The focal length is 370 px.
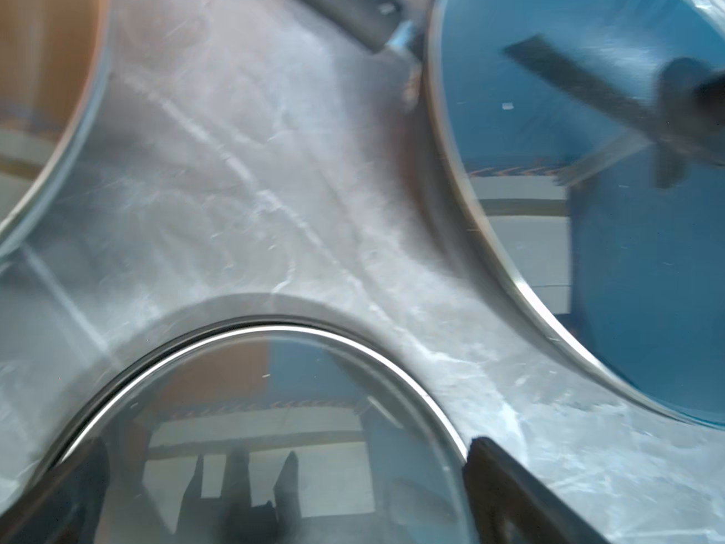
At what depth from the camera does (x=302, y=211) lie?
24.9 centimetres

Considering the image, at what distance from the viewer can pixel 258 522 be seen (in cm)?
19.9

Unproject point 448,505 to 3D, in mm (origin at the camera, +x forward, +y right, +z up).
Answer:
(245, 48, -130)

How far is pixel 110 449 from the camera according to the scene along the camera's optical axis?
17.1cm

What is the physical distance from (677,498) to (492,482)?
12.48 inches

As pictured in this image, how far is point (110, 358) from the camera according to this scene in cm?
18.4

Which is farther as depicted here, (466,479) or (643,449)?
(643,449)

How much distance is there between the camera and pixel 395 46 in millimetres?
208

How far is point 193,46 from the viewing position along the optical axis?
0.24m

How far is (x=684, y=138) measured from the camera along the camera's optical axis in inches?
8.92

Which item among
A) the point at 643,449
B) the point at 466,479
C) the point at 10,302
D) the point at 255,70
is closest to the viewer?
the point at 466,479

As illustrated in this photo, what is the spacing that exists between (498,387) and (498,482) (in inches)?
8.01

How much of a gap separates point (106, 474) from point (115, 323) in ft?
0.41

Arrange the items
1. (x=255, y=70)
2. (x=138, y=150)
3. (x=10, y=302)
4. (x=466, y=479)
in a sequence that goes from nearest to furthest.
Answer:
(x=466, y=479), (x=10, y=302), (x=138, y=150), (x=255, y=70)

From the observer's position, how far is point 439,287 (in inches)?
11.06

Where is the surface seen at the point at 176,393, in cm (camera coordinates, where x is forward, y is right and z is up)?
(19.0, -10.2, -6.2)

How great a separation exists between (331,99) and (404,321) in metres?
0.16

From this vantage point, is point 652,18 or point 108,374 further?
point 652,18

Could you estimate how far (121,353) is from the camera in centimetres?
18.7

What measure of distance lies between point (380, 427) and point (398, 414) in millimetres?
14

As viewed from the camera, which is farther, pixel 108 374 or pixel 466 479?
pixel 108 374

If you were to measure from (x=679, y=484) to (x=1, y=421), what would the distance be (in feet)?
1.45

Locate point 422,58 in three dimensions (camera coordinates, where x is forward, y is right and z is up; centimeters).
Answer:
(21.2, 3.2, 11.2)
